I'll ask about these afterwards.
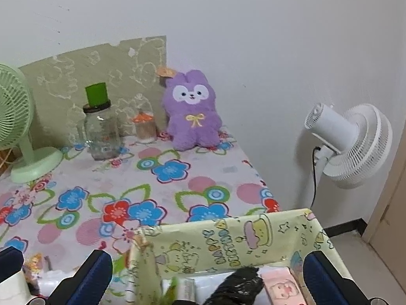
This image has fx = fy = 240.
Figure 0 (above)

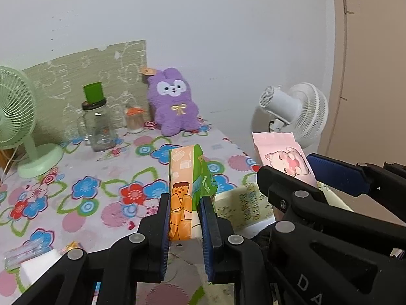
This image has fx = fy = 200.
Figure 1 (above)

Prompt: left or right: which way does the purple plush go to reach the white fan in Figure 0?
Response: right

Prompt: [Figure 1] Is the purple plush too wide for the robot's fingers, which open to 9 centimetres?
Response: Yes

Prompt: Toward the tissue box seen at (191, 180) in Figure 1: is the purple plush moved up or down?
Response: down

